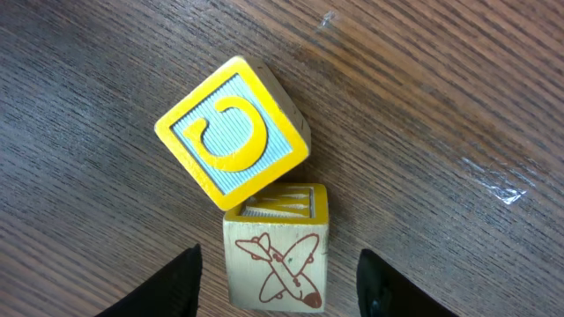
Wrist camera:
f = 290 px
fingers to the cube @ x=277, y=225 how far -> I estimate 1.0in.
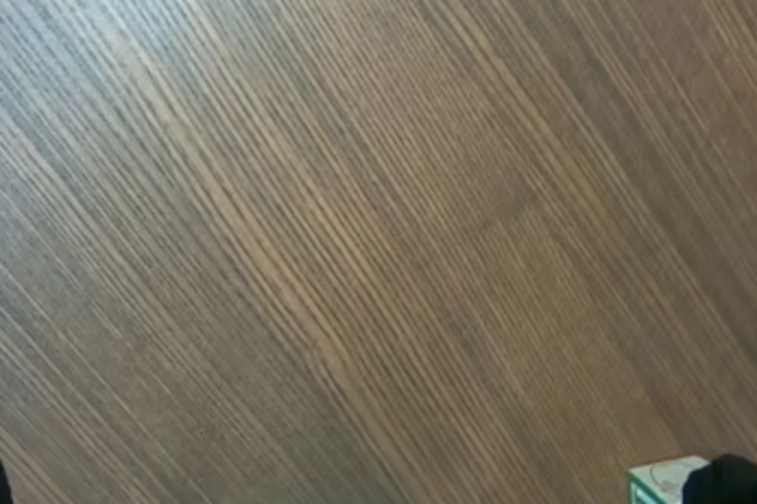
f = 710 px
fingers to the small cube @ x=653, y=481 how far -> I estimate 8.2in.
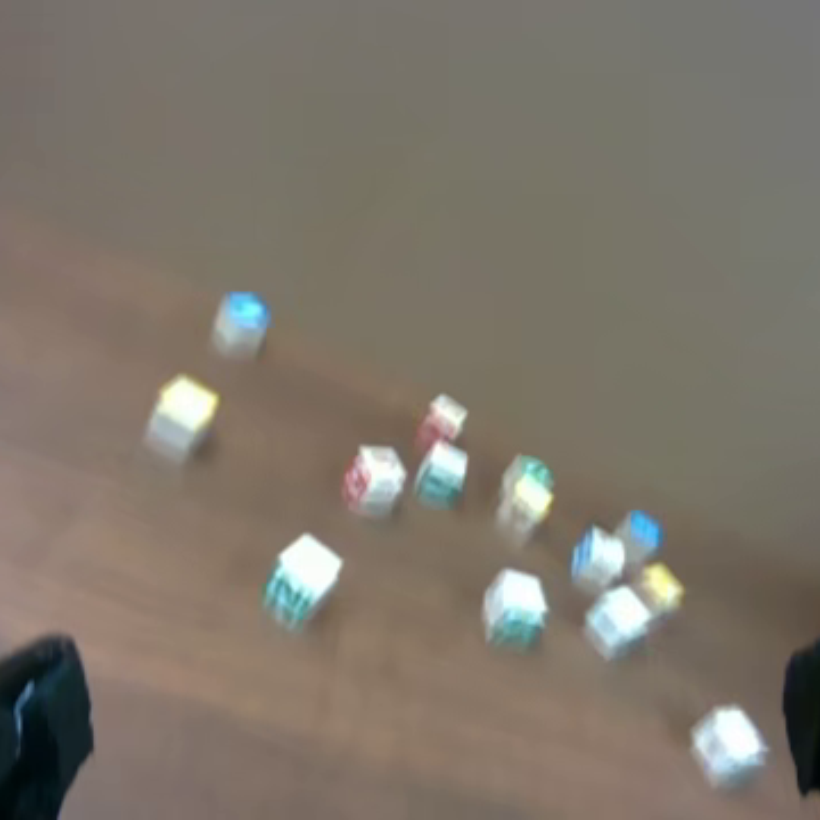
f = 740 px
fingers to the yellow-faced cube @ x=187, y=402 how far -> I estimate 16.4in.
